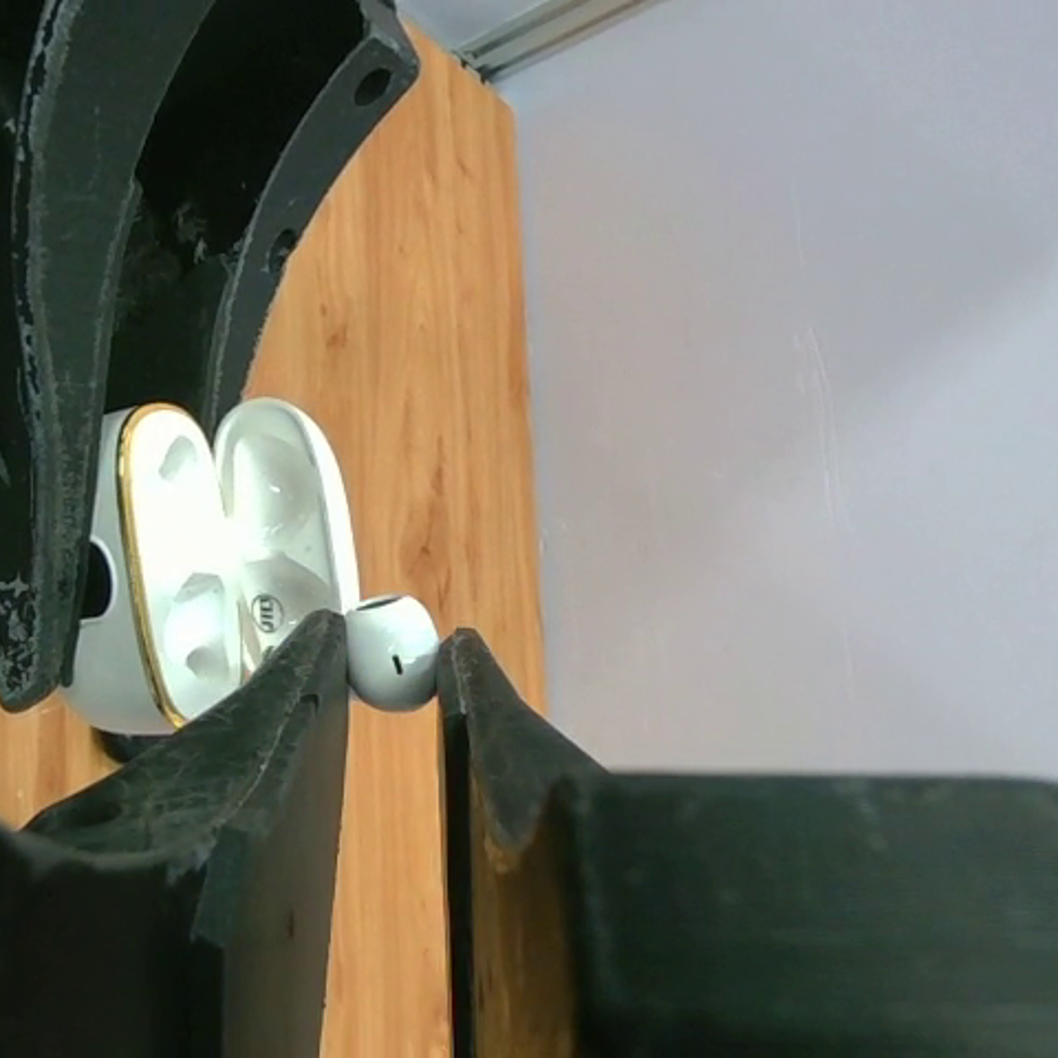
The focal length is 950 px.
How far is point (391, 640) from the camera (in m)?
0.140
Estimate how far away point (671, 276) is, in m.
0.750
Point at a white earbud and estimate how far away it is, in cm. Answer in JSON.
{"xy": [389, 622], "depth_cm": 14.1}
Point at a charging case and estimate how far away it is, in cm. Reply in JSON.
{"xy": [221, 530], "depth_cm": 15.9}
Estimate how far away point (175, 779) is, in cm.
8.4
